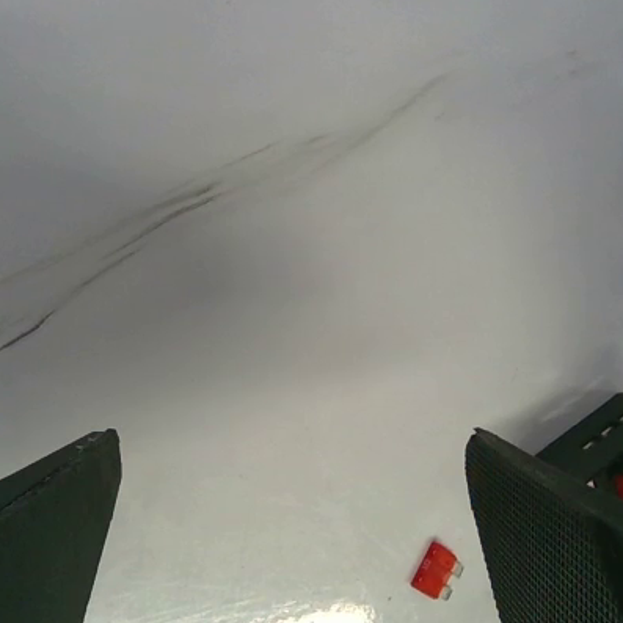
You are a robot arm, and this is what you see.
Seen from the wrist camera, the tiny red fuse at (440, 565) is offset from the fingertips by 6.3 cm right.
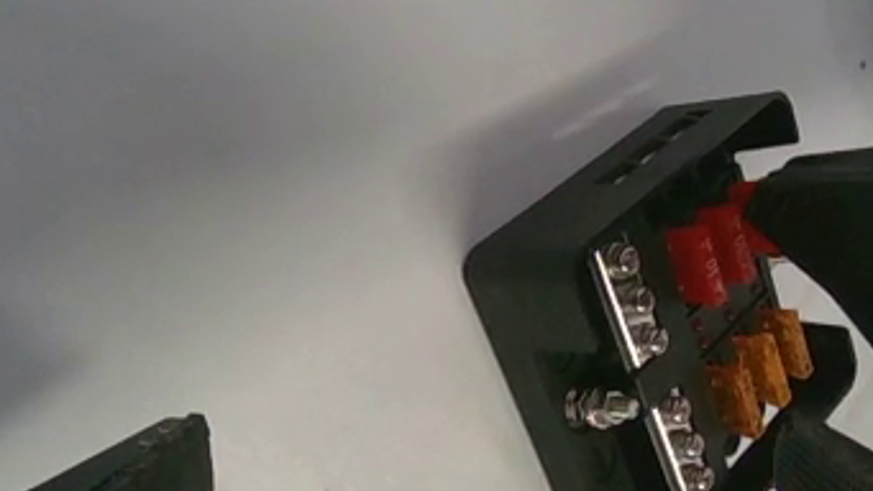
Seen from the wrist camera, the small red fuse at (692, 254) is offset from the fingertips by 5.0 cm right.
